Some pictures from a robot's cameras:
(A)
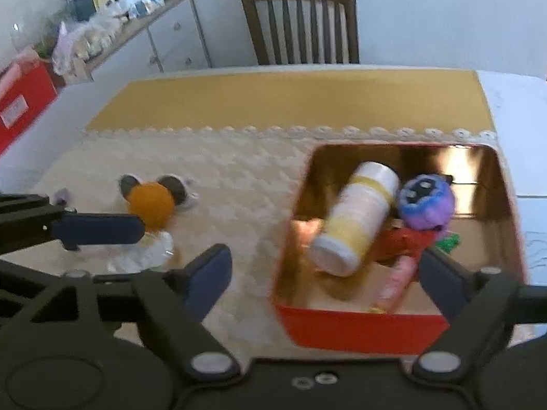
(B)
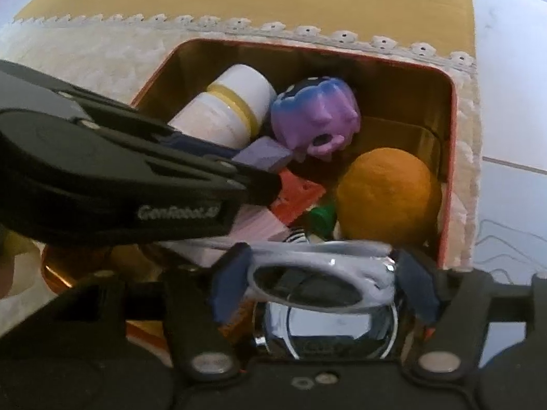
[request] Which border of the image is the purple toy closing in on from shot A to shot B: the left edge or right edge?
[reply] left edge
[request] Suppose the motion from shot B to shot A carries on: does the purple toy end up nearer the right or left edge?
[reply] right
